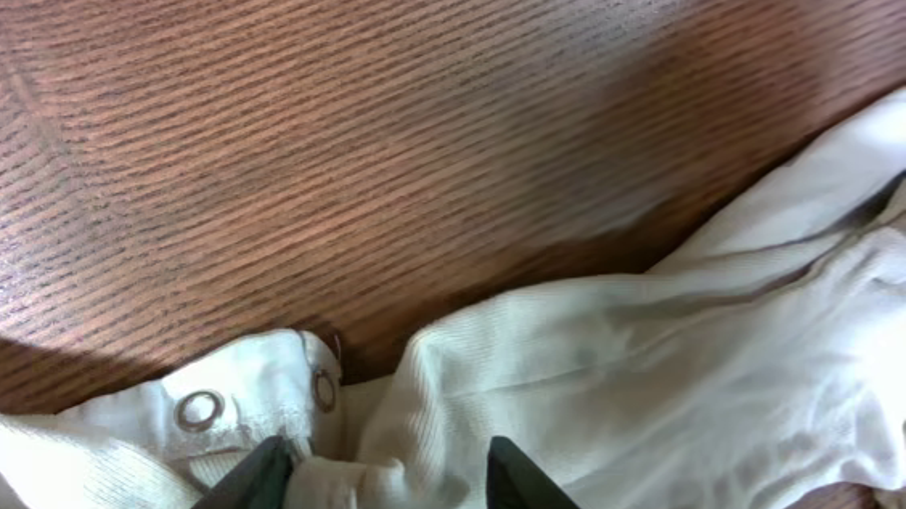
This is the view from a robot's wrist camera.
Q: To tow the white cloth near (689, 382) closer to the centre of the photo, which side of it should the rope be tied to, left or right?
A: left
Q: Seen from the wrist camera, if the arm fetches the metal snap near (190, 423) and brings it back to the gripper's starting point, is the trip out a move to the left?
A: yes
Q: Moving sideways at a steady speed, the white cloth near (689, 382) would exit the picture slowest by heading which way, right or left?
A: left
